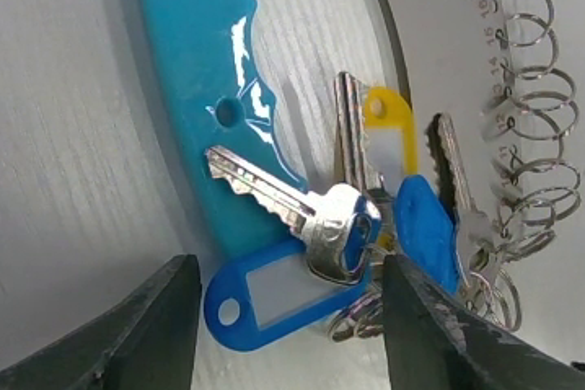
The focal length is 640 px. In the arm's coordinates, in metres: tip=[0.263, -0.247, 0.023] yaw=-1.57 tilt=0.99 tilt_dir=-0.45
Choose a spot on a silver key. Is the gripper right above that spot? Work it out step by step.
Silver key: at (321, 219)
Spot straight below the gripper: (273, 265)
Error right in the image ≈ 0.012 m
Error up in the image ≈ 0.011 m
Image right, in the arm's axes = (cos(yaw), sin(yaw)) = (cos(-1.57), sin(-1.57)) = (0.001, -1.000)
Image up, in the arm's axes = (-sin(yaw), cos(yaw)) = (1.000, 0.001)
Move = error right * image right + error up * image up = 0.012 * (0.001, -1.000) + 0.011 * (1.000, 0.001) = (0.011, -0.012) m
Target = tip + move = (0.263, -0.247) + (0.011, -0.012) = (0.274, -0.259) m
Length of the move = sqrt(0.011^2 + (-0.012)^2) = 0.016 m
Lined up (within 0.02 m)? 0.016 < 0.02, so yes
